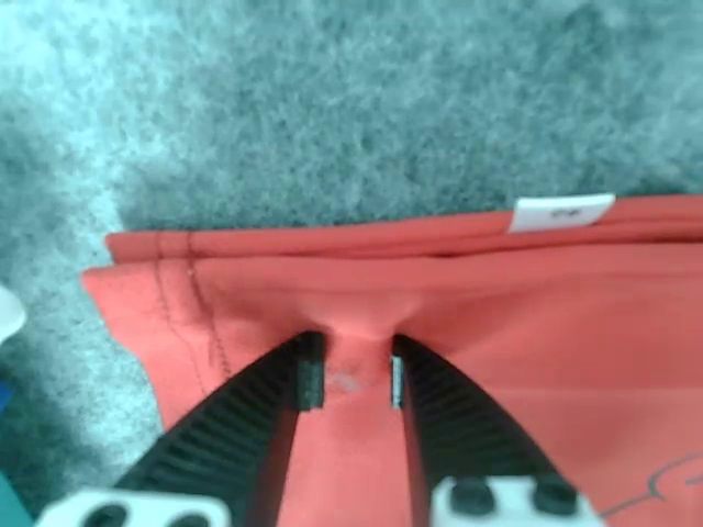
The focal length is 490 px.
Point column 323, row 302 is at a depth of 4.6 inches.
Along the camera's viewing axis, point column 214, row 403 is 3.9 inches out.
The straight-line distance between point column 323, row 302 and point column 627, row 237 is 2.7 inches.
Point column 35, row 378 appears at a camera distance of 5.3 inches.
Along the camera's viewing axis, point column 627, row 237 is 4.3 inches out.
Between point column 41, row 399 and point column 296, row 406, the one lying at greater depth is point column 41, row 399.
